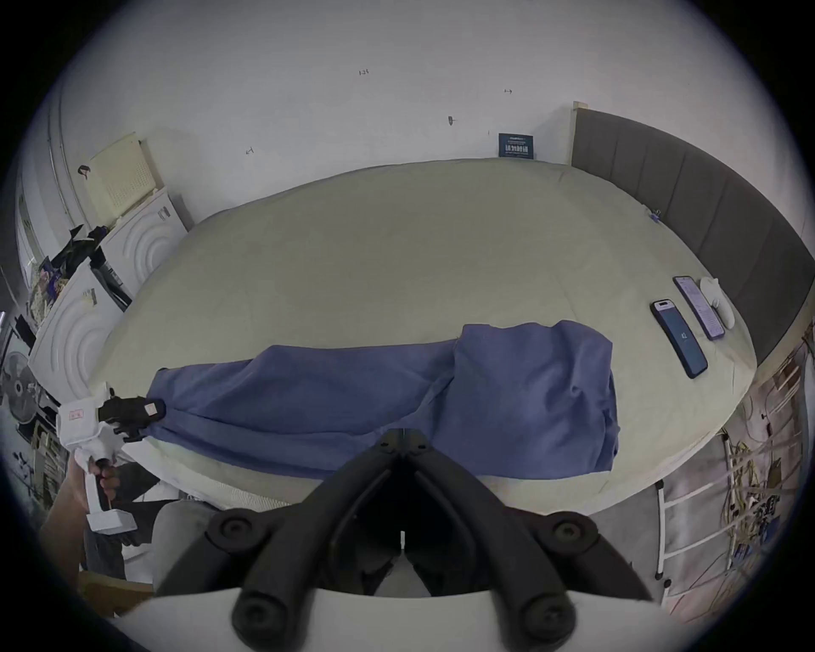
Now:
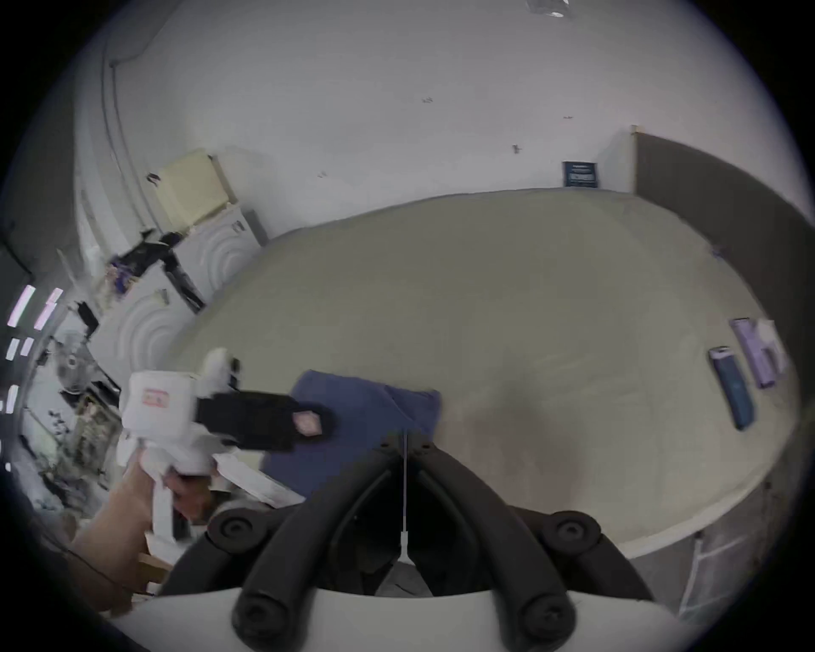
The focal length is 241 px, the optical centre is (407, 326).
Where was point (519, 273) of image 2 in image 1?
[447, 231]
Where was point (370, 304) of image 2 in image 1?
[289, 273]
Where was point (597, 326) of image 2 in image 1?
[533, 277]
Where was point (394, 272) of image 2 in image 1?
[315, 239]
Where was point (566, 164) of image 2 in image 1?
[501, 136]
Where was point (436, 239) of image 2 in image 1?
[362, 205]
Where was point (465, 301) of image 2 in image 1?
[388, 260]
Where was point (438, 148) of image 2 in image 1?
[369, 120]
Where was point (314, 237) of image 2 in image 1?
[239, 216]
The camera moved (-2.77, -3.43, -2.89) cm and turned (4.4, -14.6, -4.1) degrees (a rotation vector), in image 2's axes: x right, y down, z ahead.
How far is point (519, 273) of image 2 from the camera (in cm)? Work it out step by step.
In image 1: (447, 231)
Lens distortion: too large to triangulate
Estimated depth: about 45.2 cm
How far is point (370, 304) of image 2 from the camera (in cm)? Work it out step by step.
In image 1: (289, 273)
Lens distortion: too large to triangulate
Estimated depth: about 50.9 cm
